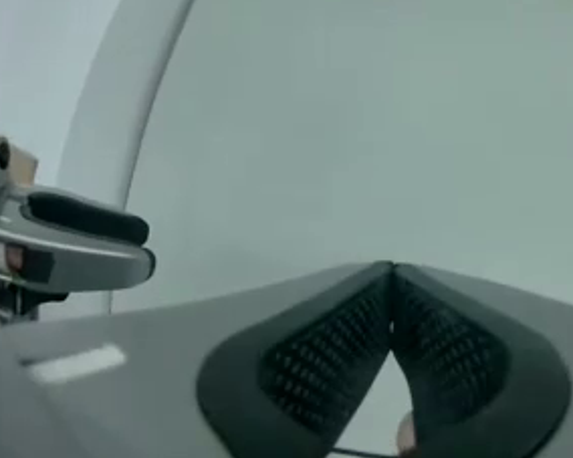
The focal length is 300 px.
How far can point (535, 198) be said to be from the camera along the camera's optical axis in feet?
1.709

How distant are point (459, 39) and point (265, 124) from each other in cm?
51.5

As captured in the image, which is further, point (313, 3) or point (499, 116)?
point (313, 3)

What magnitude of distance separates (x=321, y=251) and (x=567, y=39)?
815 millimetres

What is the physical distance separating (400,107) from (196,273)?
61.9 cm

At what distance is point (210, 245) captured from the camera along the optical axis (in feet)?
2.533

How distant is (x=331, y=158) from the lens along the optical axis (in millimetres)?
657

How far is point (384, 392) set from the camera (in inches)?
26.62

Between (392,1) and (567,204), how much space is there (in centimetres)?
66.7

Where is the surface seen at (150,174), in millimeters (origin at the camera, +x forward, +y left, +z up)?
(820, 361, 124)

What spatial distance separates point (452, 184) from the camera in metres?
0.578

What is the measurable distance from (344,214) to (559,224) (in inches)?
19.31

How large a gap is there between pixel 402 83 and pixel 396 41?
0.113 metres

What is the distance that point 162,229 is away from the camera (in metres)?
0.816

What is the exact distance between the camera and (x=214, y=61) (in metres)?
0.737

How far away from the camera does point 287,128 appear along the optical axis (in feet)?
2.243

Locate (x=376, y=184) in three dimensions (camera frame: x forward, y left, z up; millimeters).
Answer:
(631, -188, 89)

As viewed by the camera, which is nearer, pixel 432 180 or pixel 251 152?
pixel 432 180

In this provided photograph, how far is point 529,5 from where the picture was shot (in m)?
0.446

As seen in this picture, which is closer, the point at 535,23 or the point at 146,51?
the point at 535,23

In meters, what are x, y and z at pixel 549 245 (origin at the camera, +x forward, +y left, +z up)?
(0.523, -0.555, -0.081)
